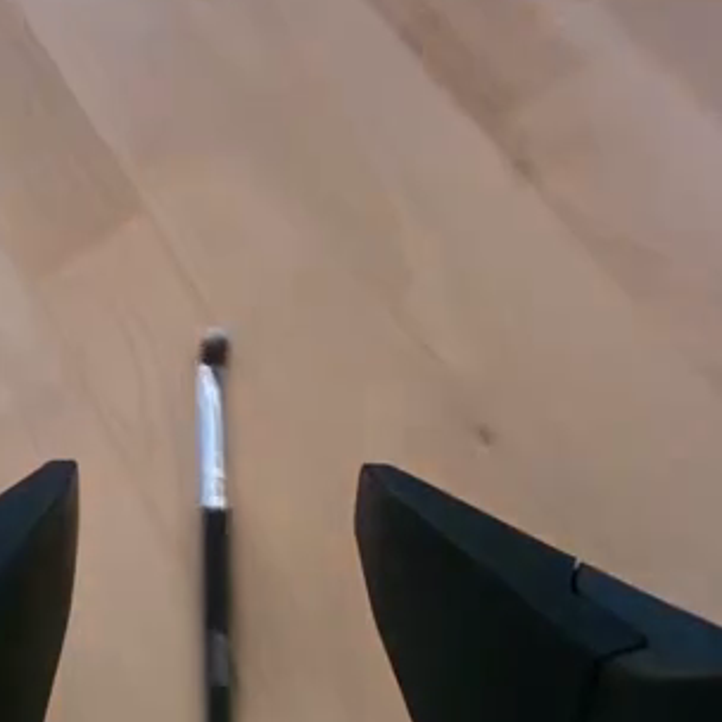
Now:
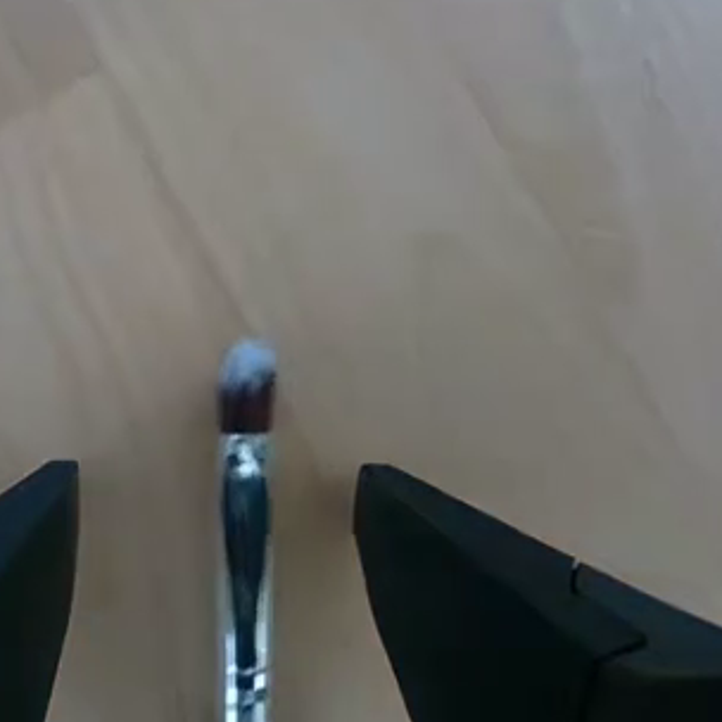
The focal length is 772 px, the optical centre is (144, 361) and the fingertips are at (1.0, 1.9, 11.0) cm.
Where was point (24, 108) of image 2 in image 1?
[107, 231]
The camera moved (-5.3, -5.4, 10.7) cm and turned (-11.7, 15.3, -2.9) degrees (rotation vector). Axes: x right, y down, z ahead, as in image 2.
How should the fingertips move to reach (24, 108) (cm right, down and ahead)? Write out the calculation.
Same point in image 1: (107, 231)
Lens distortion: small
Corrected for the turn = (107, 231) rotated by (11.7, -15.3, 2.9) degrees = (-105, 41)
Disparity in x = -105 - 24 = -129 px
Pixels from centre = -105 - 144 = -249 px
Depth = (focal length · move right - pixels from centre · move ahead) / disparity = (772 · (-5.3) - (-249) · 10.7) / (-129) = (-4091.6 - (-2664.3)) / (-129) = -1427.3 / (-129) = 11.1 cm
Right of the camera = (x - centre x) · depth / focal length = (24 - 144) · 11.1 / 772 = -1.7 cm
Down from the camera = (y - centre y) · depth / focal length = (108 - 361) · 11.1 / 772 = -3.6 cm
Offset = (right, down, depth) - fingertips = (-1.7, -3.6, 11.1) - (1.0, 1.9, 11.0) = (-2.7, -5.5, 0.1) cm
Would closing now pinch that exact spot? no
